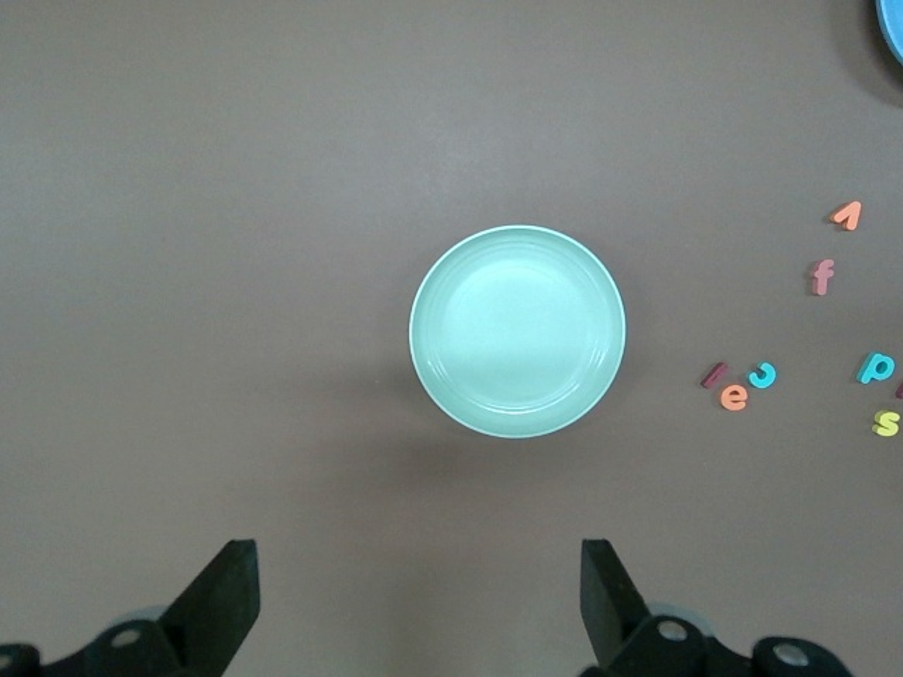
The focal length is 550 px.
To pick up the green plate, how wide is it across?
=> Somewhere near 19.5 centimeters.
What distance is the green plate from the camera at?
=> 51.8 centimeters.
